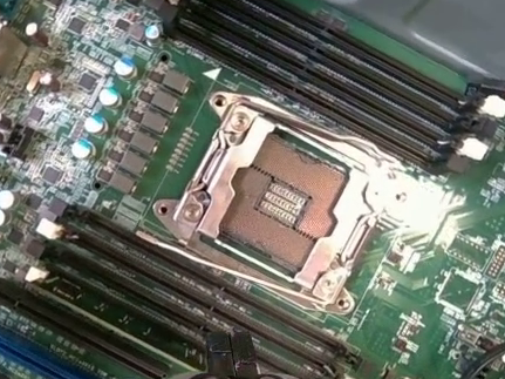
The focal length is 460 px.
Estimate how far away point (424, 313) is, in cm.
21.0
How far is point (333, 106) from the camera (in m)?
0.206
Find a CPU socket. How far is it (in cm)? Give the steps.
Pixel: (285, 198)
Edges: (203, 161), (367, 240)
Span in the image = √((367 - 203)² + (240 - 161)²) = 182 px
True span ≈ 8.2 cm
Distance = focal length × true span / span in the image = 460 × 8.2 / 182 = 20.7 cm
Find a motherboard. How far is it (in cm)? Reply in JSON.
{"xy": [202, 151], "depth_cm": 21.1}
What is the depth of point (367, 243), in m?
0.210
